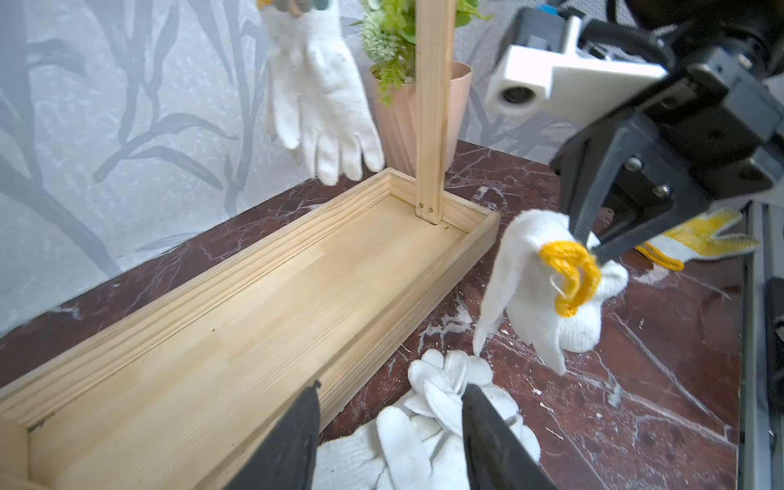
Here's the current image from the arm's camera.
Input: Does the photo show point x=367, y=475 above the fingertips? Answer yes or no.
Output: no
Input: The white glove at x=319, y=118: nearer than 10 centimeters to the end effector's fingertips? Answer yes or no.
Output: no
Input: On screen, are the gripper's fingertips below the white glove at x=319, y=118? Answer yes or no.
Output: yes
